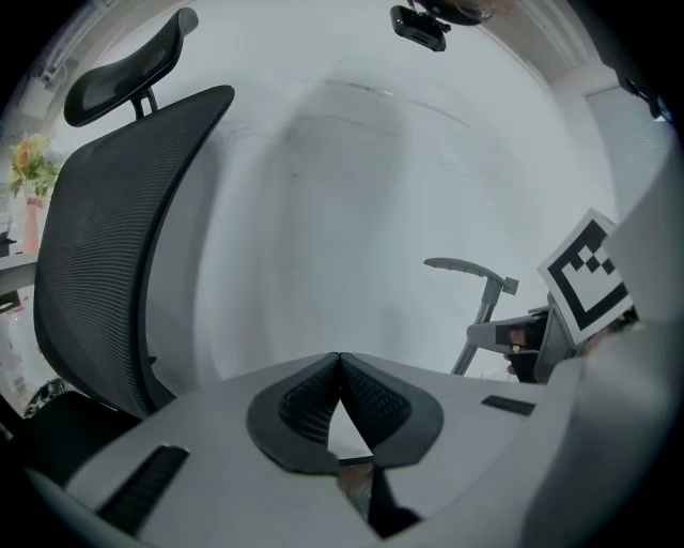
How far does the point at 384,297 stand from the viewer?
266 mm

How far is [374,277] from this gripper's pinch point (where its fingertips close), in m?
0.16

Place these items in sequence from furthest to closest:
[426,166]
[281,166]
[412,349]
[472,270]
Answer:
1. [412,349]
2. [426,166]
3. [281,166]
4. [472,270]

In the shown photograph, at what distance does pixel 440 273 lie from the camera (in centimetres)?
27.3

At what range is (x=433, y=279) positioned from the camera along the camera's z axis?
0.894 ft

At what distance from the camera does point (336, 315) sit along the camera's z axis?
0.26 m

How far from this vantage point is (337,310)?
26.0 cm

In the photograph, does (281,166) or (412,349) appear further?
(412,349)

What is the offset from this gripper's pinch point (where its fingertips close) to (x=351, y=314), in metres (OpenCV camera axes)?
(0.008, 0.013, 0.153)

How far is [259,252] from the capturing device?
0.756 ft

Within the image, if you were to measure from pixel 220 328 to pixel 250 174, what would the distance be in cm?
26.3

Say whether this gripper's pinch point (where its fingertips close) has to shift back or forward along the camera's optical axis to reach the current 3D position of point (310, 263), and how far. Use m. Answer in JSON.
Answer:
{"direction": "forward", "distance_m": 0.133}

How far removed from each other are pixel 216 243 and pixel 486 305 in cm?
39.4

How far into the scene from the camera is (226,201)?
0.21 meters

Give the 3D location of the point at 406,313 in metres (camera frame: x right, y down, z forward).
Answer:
(0.118, 0.070, 0.275)

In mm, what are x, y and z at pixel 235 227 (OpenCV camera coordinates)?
(-164, -73, 219)

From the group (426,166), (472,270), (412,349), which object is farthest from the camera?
(412,349)

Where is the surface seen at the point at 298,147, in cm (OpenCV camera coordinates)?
(-6.7, -20.0, 21.0)

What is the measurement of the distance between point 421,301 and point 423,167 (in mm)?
243

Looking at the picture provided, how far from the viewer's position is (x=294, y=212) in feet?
0.75

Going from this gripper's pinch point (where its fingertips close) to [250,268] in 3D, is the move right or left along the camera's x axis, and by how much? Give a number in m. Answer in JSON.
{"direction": "left", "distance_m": 0.150}

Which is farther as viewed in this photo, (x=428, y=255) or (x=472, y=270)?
(x=428, y=255)

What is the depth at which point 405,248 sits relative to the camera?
257 millimetres

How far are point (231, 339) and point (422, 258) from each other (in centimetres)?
37.0

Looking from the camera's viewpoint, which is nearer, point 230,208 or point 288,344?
point 230,208

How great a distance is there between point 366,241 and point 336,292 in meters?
0.09
